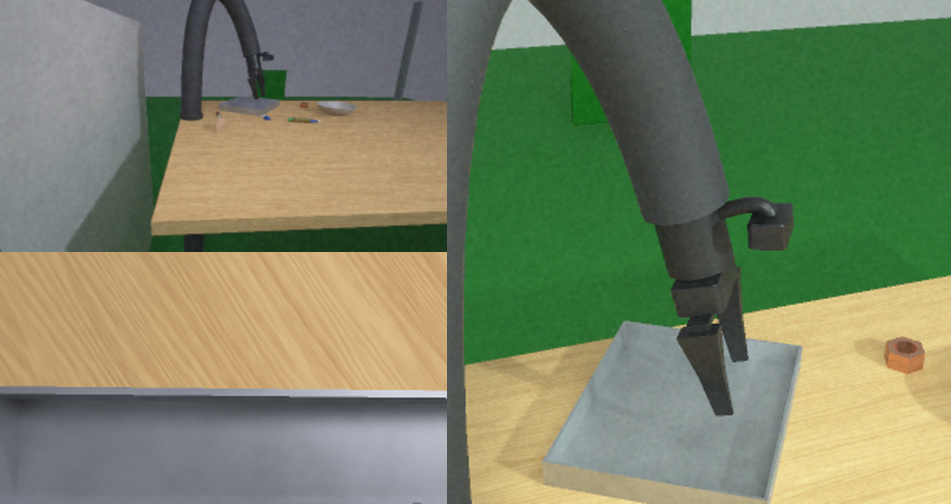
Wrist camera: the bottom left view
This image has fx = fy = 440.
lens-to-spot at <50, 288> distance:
241 mm.
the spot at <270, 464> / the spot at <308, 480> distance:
19 mm.
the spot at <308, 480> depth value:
201 mm.
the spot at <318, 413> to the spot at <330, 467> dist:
26 mm.
